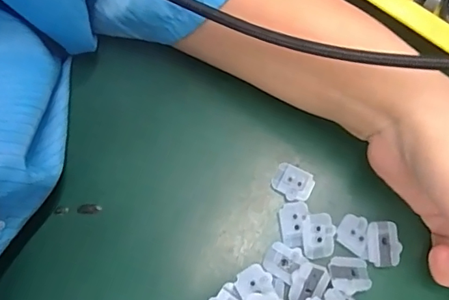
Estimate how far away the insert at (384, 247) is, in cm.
24.1
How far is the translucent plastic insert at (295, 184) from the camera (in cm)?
25.6
